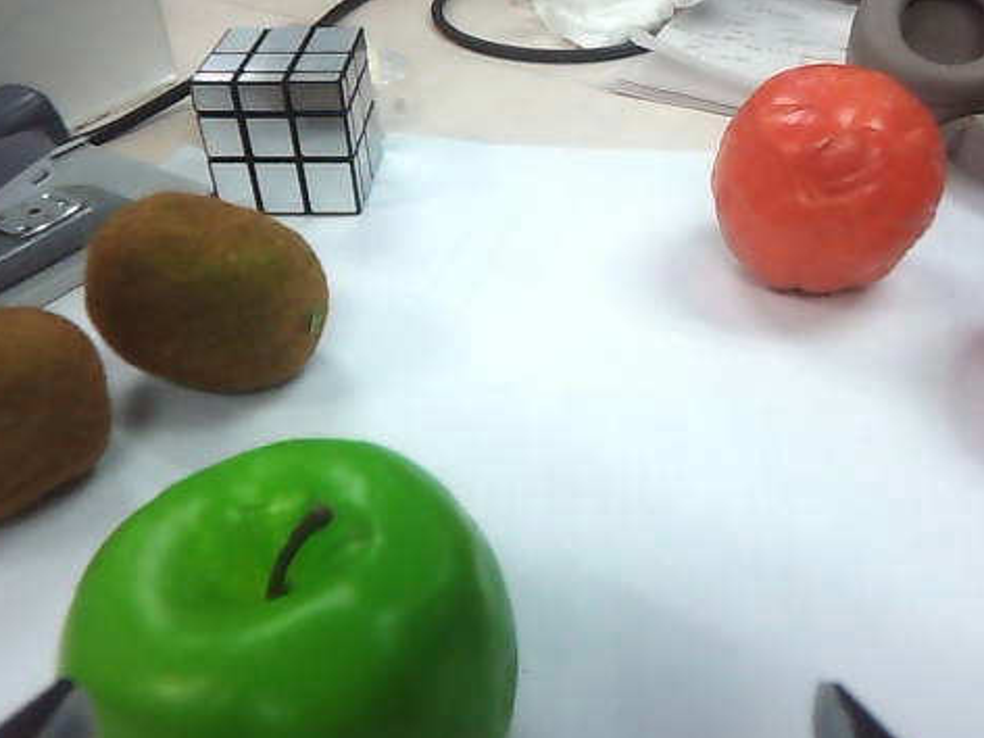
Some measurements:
Query: Give me the range from the camera to the silver mirrored cube.
Result: 0.356m.
Query: So is the apple left of the fingers, or right of them?
Result: Left.
Query: Relative to my gripper, is the silver mirrored cube on the left or the right?
Result: Left.
Query: Going 0.07m along the direction the fingers point: short of the apple still? Reply YES or NO.
Result: NO.
